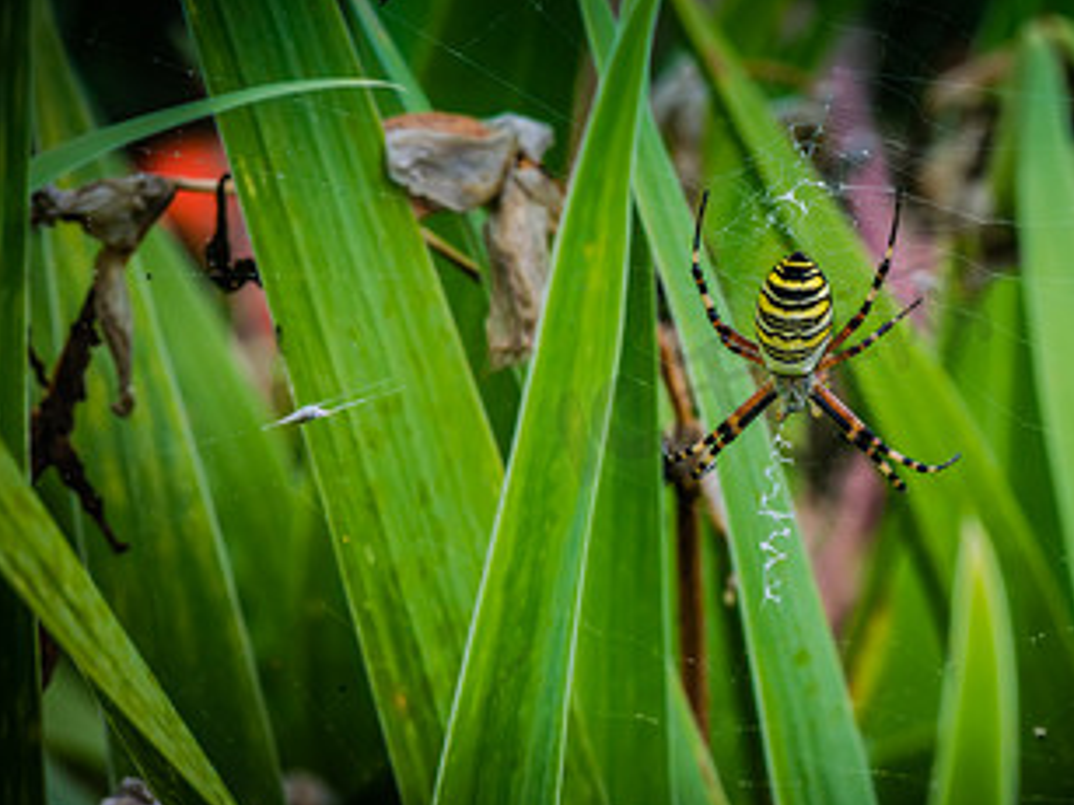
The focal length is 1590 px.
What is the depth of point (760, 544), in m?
0.185
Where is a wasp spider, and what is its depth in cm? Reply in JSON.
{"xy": [799, 355], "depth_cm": 20.7}
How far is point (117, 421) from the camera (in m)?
0.188
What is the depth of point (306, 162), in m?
0.175
